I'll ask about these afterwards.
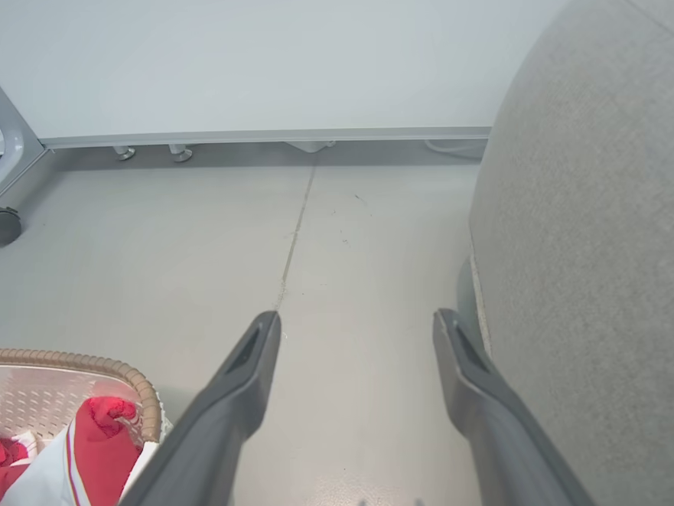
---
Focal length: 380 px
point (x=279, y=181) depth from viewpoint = 64 cm
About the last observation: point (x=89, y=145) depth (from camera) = 64 cm
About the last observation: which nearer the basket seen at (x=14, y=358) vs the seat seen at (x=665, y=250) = the seat
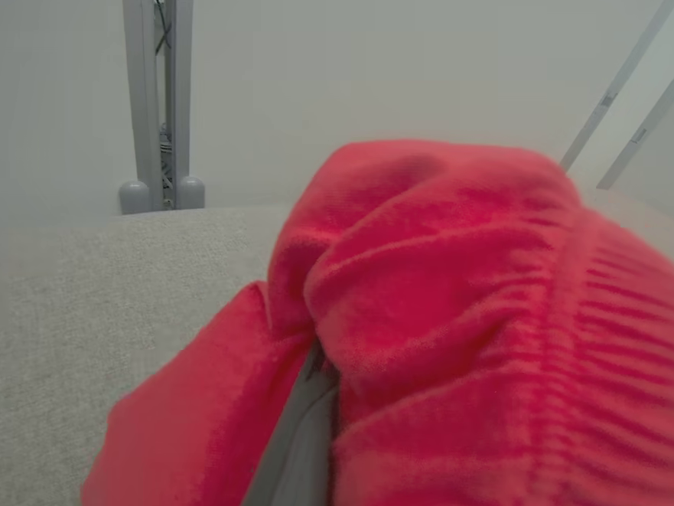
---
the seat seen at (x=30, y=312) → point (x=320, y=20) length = 51 cm
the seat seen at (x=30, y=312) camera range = 18 cm
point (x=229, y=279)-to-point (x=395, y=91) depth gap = 46 cm
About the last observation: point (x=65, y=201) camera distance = 53 cm
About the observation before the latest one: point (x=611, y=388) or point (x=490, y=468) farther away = point (x=611, y=388)
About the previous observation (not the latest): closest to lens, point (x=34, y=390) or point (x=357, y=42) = point (x=34, y=390)
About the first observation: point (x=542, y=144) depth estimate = 21 cm
